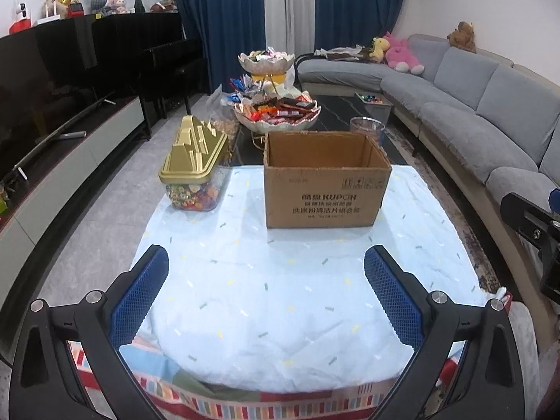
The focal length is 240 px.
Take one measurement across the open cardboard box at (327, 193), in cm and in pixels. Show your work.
Actual size ≈ 20.7 cm
Edge pixels: (326, 131), (328, 227)
Apparent size = √((328 − 326)² + (227 − 131)²) = 96 px
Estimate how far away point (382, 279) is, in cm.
8.6
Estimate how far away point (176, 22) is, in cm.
220.5
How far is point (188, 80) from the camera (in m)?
2.058
